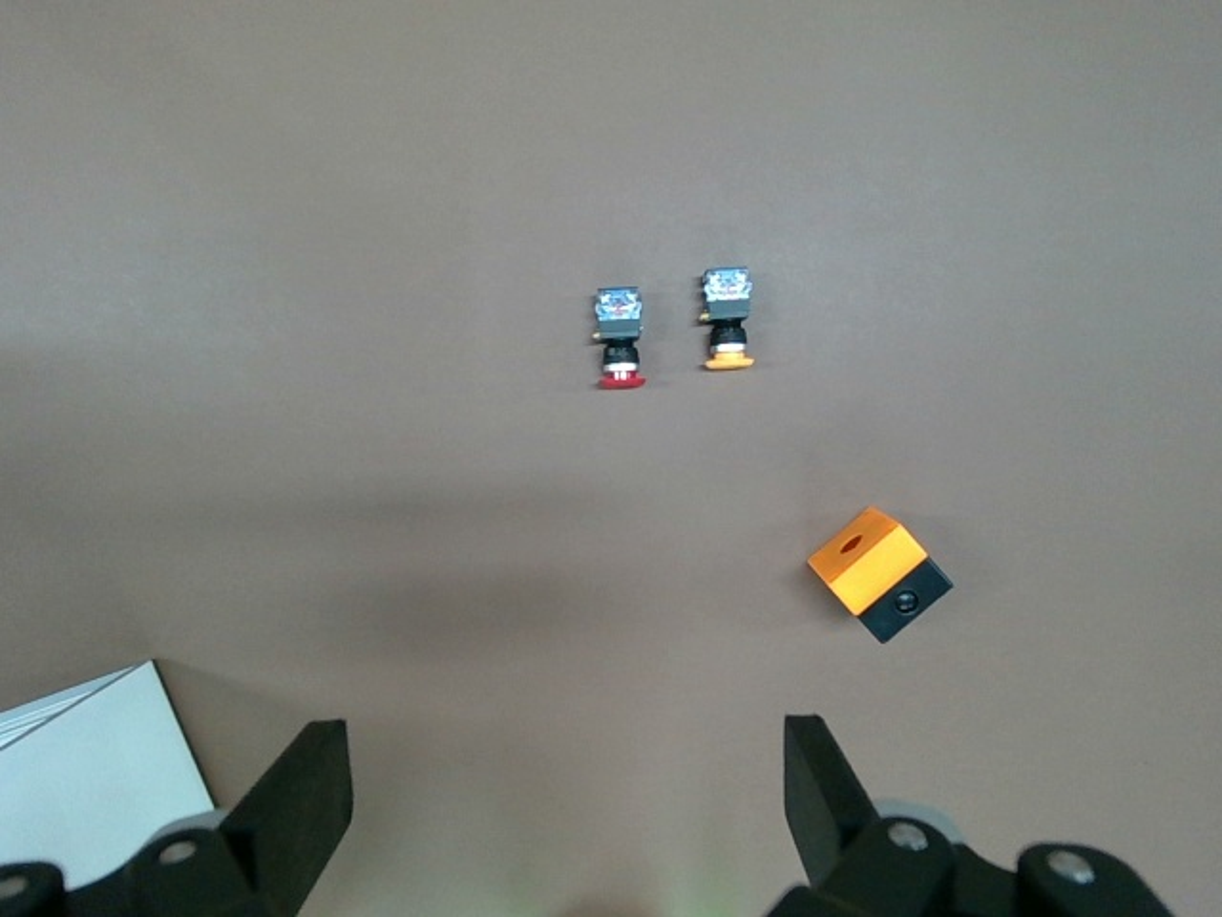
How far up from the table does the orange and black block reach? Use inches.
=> 2.9 in
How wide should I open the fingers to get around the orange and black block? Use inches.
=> 3.5 in
